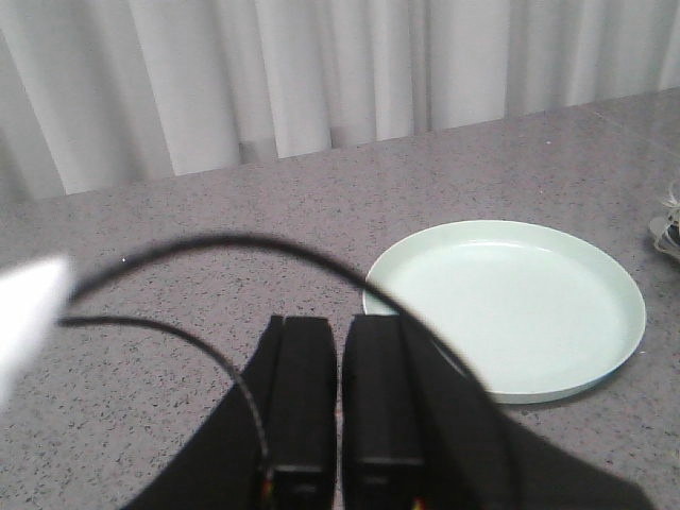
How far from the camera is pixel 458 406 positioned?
7.8cm

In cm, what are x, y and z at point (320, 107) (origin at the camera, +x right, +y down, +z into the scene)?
(-2.6, -15.5, 65.4)

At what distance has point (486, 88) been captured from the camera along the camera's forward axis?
665mm

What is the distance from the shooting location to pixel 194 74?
59.9 centimetres

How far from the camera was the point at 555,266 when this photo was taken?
1.320ft

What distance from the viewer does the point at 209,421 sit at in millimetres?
76

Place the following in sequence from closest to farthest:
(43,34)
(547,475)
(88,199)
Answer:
(547,475) → (43,34) → (88,199)

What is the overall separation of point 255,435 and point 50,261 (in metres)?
0.507

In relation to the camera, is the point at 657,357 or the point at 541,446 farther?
the point at 657,357

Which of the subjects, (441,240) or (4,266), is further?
(4,266)

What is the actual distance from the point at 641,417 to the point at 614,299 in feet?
0.293

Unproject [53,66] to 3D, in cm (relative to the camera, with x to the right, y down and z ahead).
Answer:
(-31.3, -18.0, 57.3)

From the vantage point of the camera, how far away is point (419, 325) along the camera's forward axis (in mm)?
107

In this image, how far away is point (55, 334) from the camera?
0.410 metres

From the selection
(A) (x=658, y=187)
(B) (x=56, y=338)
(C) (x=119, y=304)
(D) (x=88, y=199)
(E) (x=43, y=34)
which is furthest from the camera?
(D) (x=88, y=199)

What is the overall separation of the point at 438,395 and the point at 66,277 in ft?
1.560

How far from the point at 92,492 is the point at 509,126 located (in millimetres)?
579

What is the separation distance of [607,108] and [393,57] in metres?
0.287

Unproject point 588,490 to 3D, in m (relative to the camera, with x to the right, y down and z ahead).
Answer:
(0.029, 0.031, 0.062)

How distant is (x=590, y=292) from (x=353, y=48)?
1.346ft

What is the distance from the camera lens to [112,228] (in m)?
0.549

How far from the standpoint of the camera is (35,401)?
35.2 centimetres

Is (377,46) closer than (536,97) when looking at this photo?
Yes
